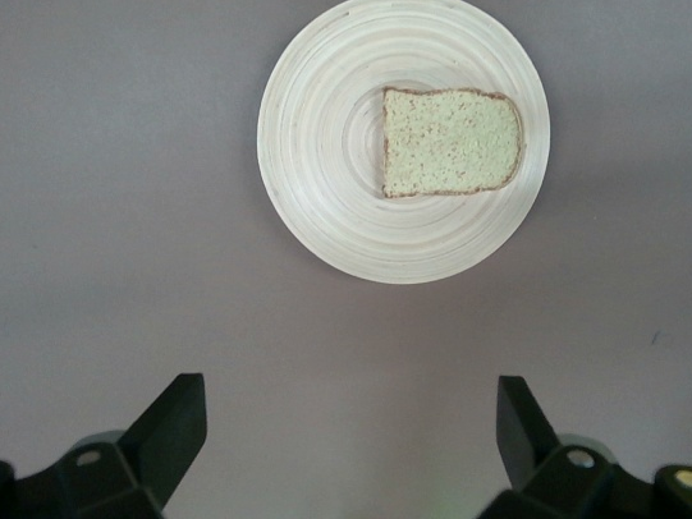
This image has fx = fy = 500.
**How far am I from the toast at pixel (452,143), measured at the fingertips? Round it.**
39 cm.

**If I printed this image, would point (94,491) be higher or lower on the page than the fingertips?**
Lower.

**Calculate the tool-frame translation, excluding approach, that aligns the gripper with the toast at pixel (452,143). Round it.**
Right 8 cm; up 11 cm.

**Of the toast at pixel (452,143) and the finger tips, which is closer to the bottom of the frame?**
The finger tips.

